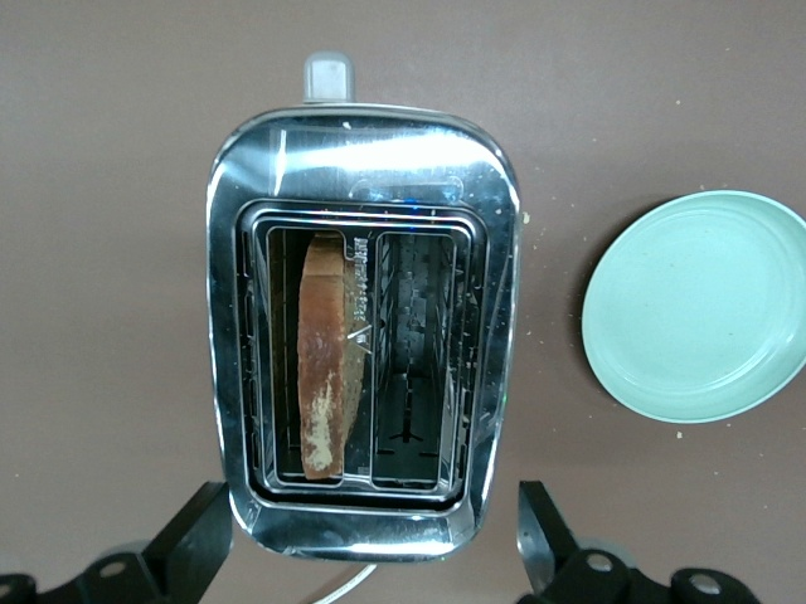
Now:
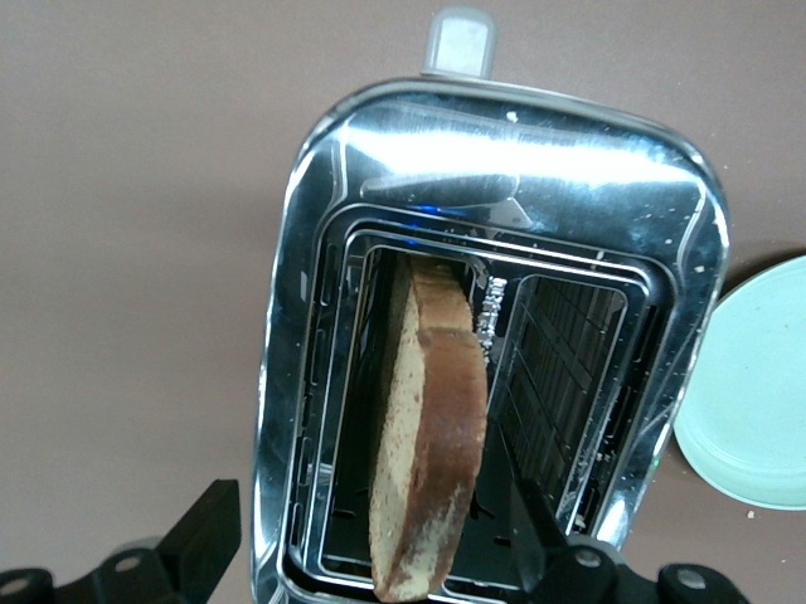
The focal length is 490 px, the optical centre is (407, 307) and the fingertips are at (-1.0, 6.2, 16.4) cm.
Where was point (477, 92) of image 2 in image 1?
[321, 111]
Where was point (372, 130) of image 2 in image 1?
[256, 147]
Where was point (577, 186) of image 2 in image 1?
[400, 166]
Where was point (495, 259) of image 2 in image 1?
[360, 226]
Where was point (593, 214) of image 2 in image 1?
[415, 183]
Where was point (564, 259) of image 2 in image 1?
[410, 219]
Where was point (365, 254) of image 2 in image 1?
[266, 234]
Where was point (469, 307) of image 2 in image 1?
[343, 261]
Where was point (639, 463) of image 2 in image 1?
[492, 363]
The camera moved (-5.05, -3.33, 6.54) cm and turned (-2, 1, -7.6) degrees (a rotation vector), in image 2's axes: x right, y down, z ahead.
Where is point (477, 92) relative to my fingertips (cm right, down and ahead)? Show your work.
Match in image 1: (321, 111)
Lens distortion: small
With the camera's turn undone = (321, 111) rotated by (2, -1, 7.6) degrees = (339, 80)
Shift in x = 339 - 477 = -138 px
Pixels from centre = 339 - 407 = -68 px
Depth = (focal length * move right - pixels from centre * move ahead) / shift = (490 * (-5.05) - (-68) * 6.54) / (-138) = (-2474.5 - (-444.72)) / (-138) = -2029.78 / (-138) = 14.7 cm
Right of the camera = (x - centre x) * depth / focal length = (477 - 407) * 14.7 / 490 = 2.1 cm
Down from the camera = (y - centre y) * depth / focal length = (92 - 307) * 14.7 / 490 = -6.5 cm
From the fingertips = (right, down, depth) - fingertips = (2.1, -6.5, 14.7) - (-1.0, 6.2, 16.4) = (3.1, -12.7, -1.7) cm
Between the fingers? no
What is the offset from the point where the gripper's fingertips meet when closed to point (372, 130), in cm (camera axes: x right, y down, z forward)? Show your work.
Match in image 1: (256, 147)
Lens distortion: small
With the camera's turn undone = (256, 147) rotated by (2, -1, 7.6) degrees = (269, 107)
Shift in x = 269 - 372 = -103 px
Pixels from centre = 269 - 407 = -138 px
Depth = (focal length * move right - pixels from centre * move ahead) / shift = (490 * (-5.05) - (-138) * 6.54) / (-103) = (-2474.5 - (-902.52)) / (-103) = -1571.98 / (-103) = 15.3 cm
Right of the camera = (x - centre x) * depth / focal length = (372 - 407) * 15.3 / 490 = -1.1 cm
Down from the camera = (y - centre y) * depth / focal length = (130 - 307) * 15.3 / 490 = -5.5 cm
From the fingertips = (right, down, depth) - fingertips = (-1.1, -5.5, 15.3) - (-1.0, 6.2, 16.4) = (-0.1, -11.7, -1.1) cm
Between the fingers? no
